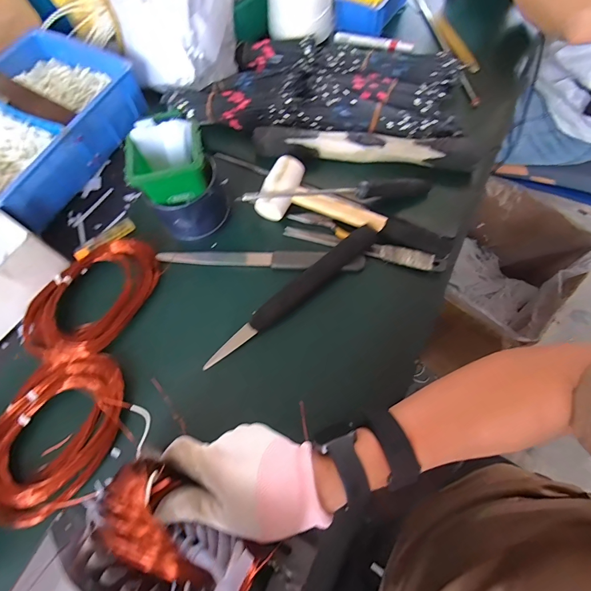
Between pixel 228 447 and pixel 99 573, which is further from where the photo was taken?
pixel 228 447

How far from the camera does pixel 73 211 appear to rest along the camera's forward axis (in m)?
0.528

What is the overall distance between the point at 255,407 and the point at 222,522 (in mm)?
140

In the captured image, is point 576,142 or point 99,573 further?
point 576,142

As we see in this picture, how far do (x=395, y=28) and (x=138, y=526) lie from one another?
0.897 m

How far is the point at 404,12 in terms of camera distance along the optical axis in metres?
0.680

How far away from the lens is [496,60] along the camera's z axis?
0.680 metres

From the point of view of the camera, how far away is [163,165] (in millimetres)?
426

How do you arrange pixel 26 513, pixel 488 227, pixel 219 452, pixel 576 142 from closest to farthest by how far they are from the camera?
pixel 219 452 → pixel 26 513 → pixel 576 142 → pixel 488 227

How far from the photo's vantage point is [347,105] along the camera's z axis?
0.516 m

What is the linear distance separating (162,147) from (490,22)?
2.302 ft

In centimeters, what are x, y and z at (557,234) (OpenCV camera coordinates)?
(62.6, -14.7, 81.0)

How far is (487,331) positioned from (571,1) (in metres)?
0.535

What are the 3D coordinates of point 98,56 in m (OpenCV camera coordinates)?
(-0.320, -0.388, 0.550)

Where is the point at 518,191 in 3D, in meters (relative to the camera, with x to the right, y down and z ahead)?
(0.551, -0.258, 0.838)

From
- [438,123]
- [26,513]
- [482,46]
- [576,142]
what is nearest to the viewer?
[26,513]

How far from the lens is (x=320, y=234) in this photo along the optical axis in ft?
1.527

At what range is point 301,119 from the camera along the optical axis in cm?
53.6

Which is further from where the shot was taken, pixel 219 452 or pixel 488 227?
pixel 488 227

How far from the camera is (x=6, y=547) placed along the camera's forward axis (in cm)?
35.2

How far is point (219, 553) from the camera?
0.261 metres

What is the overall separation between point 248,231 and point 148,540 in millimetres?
374

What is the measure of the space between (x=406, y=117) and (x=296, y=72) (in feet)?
0.668
